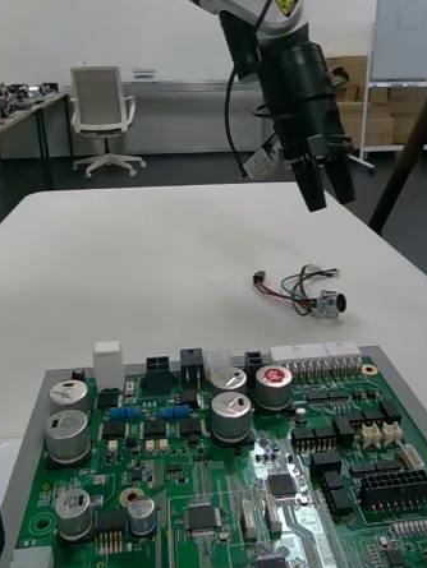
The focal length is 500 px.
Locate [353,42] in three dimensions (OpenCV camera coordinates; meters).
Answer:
(1.422, -2.457, 4.880)

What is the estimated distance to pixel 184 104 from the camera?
4.831m

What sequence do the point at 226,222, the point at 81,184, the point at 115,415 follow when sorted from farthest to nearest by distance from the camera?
1. the point at 81,184
2. the point at 226,222
3. the point at 115,415

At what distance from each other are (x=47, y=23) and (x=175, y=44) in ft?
3.925

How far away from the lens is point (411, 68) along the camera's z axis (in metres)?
4.279

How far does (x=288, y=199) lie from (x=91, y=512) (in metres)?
1.008

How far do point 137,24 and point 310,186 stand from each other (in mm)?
4734

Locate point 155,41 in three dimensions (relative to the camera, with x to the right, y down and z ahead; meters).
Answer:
(-0.561, -2.343, 4.682)

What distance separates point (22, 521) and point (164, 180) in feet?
13.947

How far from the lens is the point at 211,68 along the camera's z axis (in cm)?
483.8

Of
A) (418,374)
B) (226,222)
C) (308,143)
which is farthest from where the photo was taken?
(226,222)

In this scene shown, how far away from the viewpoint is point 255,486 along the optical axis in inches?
8.18

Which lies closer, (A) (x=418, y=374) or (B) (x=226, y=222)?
(A) (x=418, y=374)

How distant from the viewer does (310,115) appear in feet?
1.905

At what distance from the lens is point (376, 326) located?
24.36 inches

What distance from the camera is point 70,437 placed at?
0.699 ft

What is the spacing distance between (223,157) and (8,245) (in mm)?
4421

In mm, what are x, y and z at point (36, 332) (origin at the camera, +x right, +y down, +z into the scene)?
(-212, 57, 613)

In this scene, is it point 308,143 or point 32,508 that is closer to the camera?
point 32,508

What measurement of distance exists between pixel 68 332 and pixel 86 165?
14.345ft

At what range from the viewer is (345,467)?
0.215m

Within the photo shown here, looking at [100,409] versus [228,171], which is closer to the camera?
[100,409]

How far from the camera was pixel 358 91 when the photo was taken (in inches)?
189.86
